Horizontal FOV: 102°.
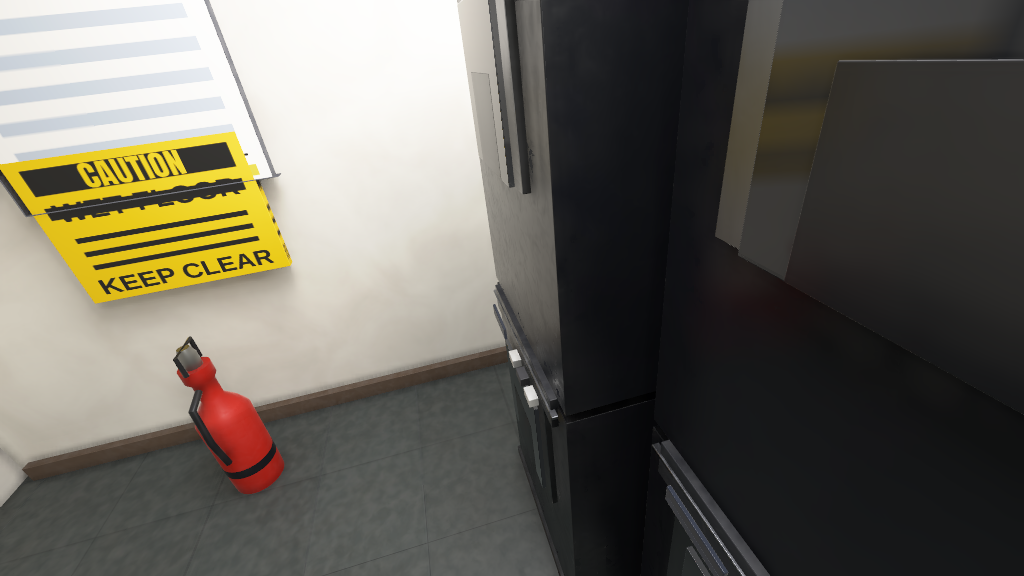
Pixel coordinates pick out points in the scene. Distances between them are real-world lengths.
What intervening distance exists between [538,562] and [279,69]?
1.896 meters

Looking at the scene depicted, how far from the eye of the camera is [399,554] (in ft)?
4.733

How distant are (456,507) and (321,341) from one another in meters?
0.993

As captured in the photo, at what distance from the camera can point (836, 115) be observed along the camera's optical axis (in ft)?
0.998

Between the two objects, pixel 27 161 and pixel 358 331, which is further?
pixel 358 331

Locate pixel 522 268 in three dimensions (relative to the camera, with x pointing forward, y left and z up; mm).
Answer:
(902, -23, 42)

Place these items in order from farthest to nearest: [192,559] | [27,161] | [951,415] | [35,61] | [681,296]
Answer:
[192,559]
[27,161]
[35,61]
[681,296]
[951,415]

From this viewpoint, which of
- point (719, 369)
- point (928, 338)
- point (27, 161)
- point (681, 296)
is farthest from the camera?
point (27, 161)

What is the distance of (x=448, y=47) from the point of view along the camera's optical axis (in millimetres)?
1568

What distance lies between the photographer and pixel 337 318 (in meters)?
1.958

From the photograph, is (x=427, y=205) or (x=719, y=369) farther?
(x=427, y=205)

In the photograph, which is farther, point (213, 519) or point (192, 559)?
point (213, 519)

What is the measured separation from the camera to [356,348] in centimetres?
205.6

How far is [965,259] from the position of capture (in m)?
0.249

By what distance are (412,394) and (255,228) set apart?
104.6 cm

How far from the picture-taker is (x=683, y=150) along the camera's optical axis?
1.720ft

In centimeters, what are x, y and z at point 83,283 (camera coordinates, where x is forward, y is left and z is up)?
(153.3, 156.6, 1.6)

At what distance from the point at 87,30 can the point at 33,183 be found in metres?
0.535

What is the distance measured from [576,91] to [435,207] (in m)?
1.369

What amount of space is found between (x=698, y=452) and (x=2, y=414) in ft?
8.900

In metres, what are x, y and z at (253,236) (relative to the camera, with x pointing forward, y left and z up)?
(1.604, 0.988, 0.197)

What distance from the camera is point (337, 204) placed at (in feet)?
5.664

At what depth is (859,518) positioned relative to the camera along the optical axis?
38.9 cm
